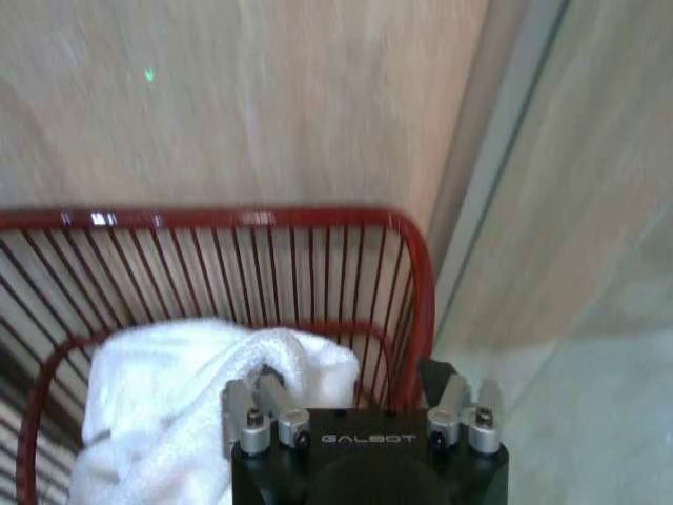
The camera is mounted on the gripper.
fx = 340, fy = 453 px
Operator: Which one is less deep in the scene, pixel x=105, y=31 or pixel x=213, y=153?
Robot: Looks like pixel x=105, y=31.
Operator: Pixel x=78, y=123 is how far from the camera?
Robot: Its depth is about 0.252 metres.
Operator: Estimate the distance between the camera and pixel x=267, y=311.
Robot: Close to 0.389 metres.
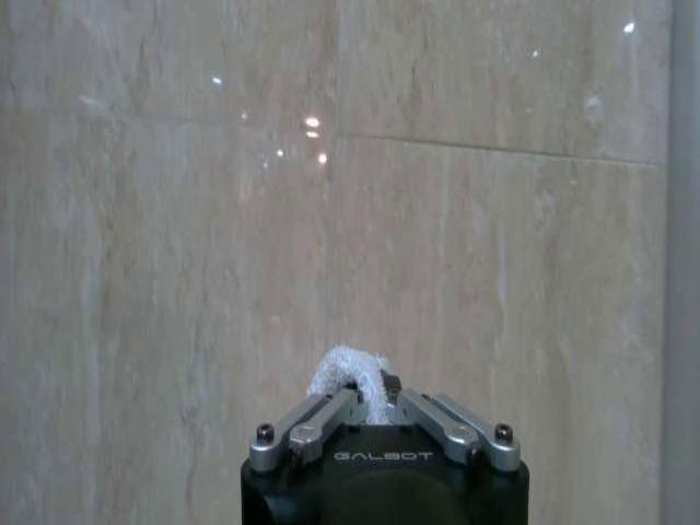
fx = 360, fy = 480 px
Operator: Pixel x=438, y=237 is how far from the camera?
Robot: Its depth is about 0.265 metres.
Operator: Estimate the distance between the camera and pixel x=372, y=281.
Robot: Close to 0.262 metres.
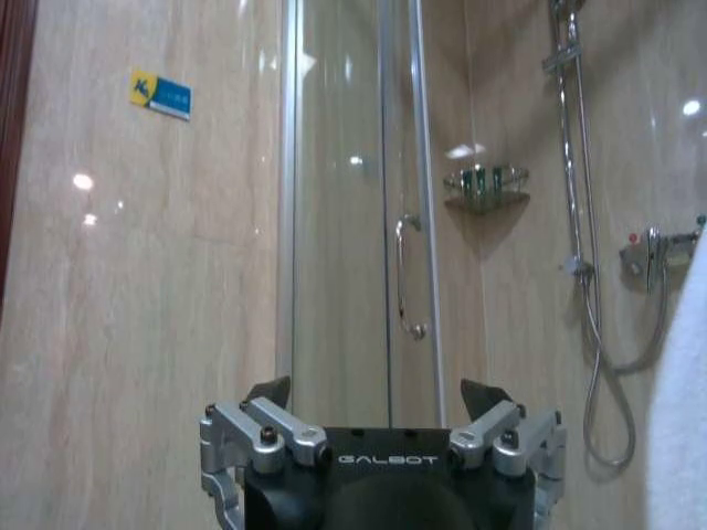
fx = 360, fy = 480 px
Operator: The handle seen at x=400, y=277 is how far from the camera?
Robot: Its depth is about 0.617 metres.
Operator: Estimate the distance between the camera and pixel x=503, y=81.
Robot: Close to 1.480 metres.
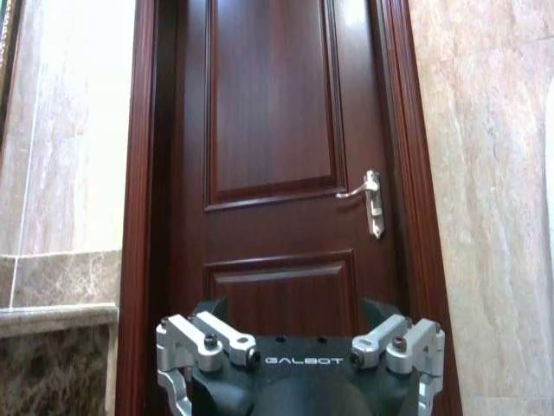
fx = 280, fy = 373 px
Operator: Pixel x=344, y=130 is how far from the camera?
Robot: Its depth is about 0.856 metres.
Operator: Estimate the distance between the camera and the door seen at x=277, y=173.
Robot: Close to 0.877 metres.
